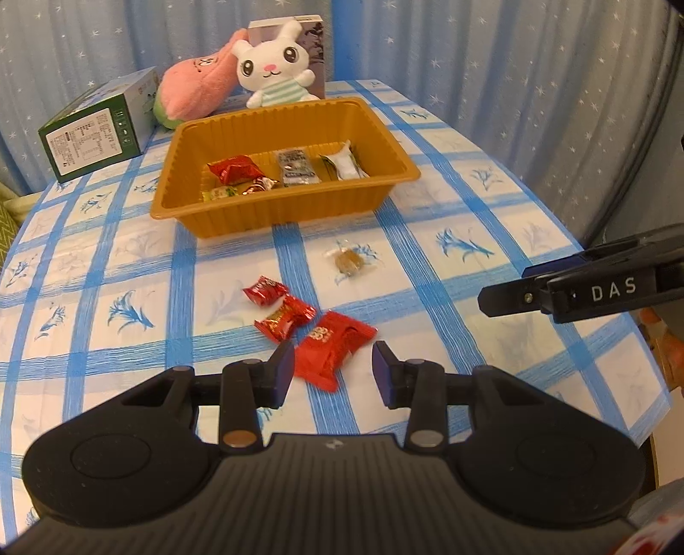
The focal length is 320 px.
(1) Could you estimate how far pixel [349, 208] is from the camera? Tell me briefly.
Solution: 35.0 cm or so.
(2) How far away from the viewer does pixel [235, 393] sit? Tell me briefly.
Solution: Around 7.8 cm.
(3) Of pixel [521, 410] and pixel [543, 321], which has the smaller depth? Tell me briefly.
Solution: Should be pixel [521, 410].
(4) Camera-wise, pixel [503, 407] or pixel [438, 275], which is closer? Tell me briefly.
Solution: Should be pixel [503, 407].
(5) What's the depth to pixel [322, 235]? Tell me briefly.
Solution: Depth: 33.9 cm.
